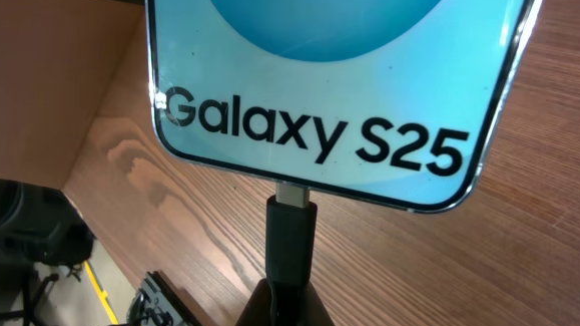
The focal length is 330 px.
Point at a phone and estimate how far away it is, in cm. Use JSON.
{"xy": [328, 93], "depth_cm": 6.2}
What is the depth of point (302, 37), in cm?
6.0
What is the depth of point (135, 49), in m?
0.705
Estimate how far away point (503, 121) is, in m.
0.328
